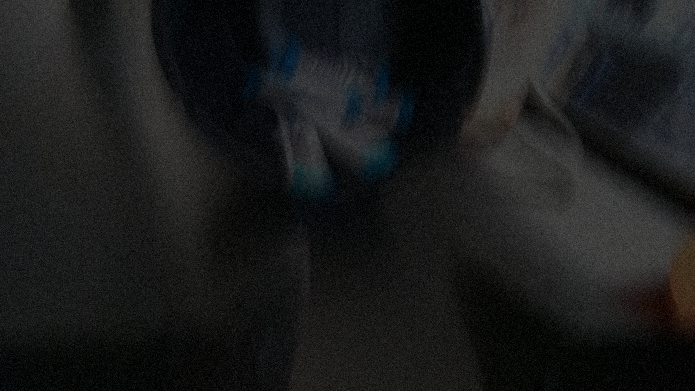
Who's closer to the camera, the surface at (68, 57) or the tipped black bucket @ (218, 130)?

tipped black bucket @ (218, 130)

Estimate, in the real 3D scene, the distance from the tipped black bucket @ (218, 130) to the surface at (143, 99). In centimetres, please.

12.6

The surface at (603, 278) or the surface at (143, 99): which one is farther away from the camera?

surface at (143, 99)

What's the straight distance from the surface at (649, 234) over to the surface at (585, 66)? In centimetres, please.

282.6

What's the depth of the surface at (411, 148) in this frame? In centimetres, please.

23.5

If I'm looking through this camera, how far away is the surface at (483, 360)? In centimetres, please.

8.6

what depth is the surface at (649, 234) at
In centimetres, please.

27.8

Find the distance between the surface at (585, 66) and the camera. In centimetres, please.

249.6

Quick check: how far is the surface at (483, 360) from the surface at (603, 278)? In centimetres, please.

20.6

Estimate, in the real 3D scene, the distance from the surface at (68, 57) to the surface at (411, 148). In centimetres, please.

33.4

